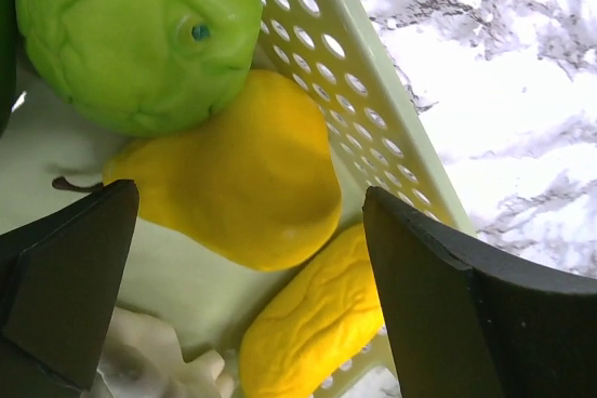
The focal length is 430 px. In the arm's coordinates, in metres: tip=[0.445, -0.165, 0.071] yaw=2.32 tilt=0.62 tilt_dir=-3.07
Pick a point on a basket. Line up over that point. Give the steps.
Basket: at (318, 38)
Spot straight below the gripper: (246, 196)
Gap right in the image: about 0.018 m
Gap up in the image: about 0.056 m
Image right, in the arm's axes = (cos(yaw), sin(yaw)) = (cos(2.32), sin(2.32)) = (-0.681, 0.732)
Image up, in the arm's axes = (-sin(yaw), cos(yaw)) = (-0.732, -0.681)
Move = gap right * image right + gap up * image up = 0.018 * (-0.681, 0.732) + 0.056 * (-0.732, -0.681) = (-0.053, -0.025) m
Target = tip + move = (0.445, -0.165) + (-0.053, -0.025) = (0.392, -0.190) m
Distance to move = sqrt((-0.053)^2 + (-0.025)^2) = 0.059 m
Lined up to begin with (within 0.02 m)? 0.059 >= 0.02, so no
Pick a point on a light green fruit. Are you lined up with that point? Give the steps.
Light green fruit: at (140, 9)
Spot straight below the gripper: (246, 196)
Gap right in the image: about -0.031 m
Gap up in the image: about 0.066 m
Image right, in the arm's axes = (cos(yaw), sin(yaw)) = (cos(2.32), sin(2.32)) = (-0.681, 0.732)
Image up, in the arm's axes = (-sin(yaw), cos(yaw)) = (-0.732, -0.681)
Move = gap right * image right + gap up * image up = -0.031 * (-0.681, 0.732) + 0.066 * (-0.732, -0.681) = (-0.027, -0.068) m
Target = tip + move = (0.445, -0.165) + (-0.027, -0.068) = (0.418, -0.233) m
Distance to move = sqrt((-0.027)^2 + (-0.068)^2) = 0.073 m
Lined up (within 0.02 m)? 0.073 >= 0.02, so no
